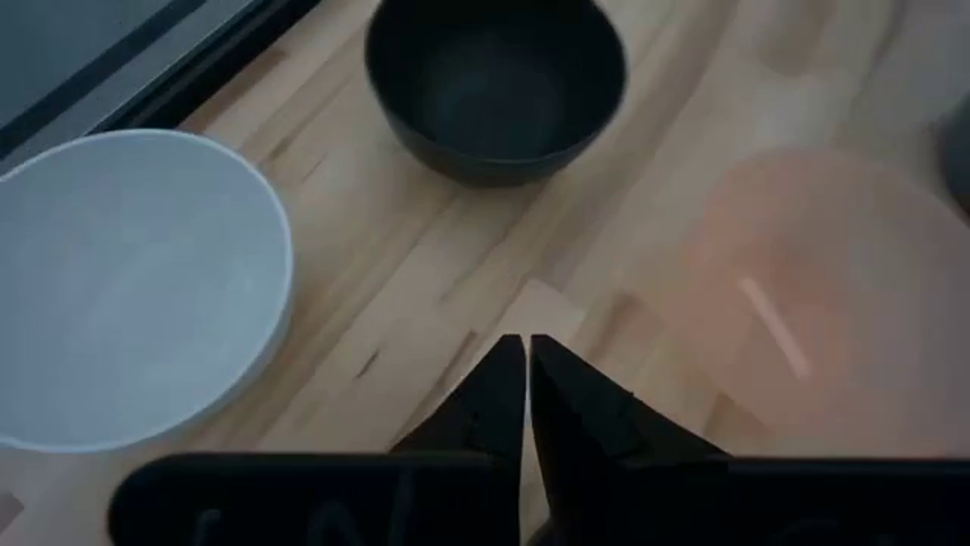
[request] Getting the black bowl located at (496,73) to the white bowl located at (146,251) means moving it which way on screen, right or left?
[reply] left
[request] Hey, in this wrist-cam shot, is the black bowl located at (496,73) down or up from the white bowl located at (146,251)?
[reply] up
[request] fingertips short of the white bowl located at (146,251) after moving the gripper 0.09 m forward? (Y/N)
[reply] Y
